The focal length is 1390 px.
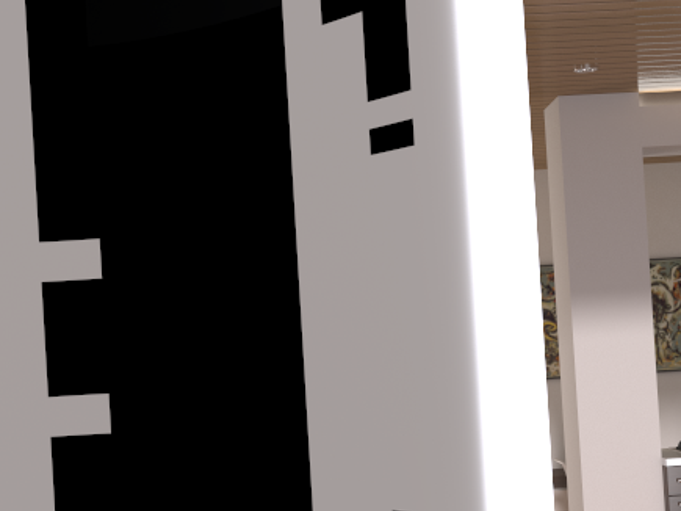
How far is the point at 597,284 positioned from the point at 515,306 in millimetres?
3556

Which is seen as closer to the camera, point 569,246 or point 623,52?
point 623,52

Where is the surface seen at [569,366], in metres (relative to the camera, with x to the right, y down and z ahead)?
(1.14, 0.55, 6.87)

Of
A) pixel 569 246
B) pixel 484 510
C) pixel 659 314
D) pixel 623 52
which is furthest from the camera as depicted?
pixel 659 314

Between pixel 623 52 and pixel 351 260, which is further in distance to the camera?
pixel 623 52

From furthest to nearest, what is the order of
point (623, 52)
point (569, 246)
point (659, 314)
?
point (659, 314) → point (569, 246) → point (623, 52)

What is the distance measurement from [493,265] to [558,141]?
371 centimetres

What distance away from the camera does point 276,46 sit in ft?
10.8

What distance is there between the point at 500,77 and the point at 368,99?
32 centimetres

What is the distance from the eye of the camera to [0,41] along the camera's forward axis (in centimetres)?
328

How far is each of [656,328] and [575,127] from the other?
3.28 m

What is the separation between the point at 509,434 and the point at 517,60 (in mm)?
893

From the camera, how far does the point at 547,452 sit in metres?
3.28

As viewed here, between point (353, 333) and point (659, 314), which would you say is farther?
point (659, 314)

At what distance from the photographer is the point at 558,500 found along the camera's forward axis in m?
9.06

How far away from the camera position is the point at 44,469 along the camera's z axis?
127 inches

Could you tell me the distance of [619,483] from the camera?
6.68 meters

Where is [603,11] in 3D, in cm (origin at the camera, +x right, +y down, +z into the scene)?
(96, -89, 508)

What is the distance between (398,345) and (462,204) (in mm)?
366

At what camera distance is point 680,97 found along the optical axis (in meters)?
6.85

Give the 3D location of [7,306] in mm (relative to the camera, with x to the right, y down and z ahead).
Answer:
(-769, 119, 3238)

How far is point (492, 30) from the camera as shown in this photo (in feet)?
10.9

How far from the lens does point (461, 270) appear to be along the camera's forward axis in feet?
10.7
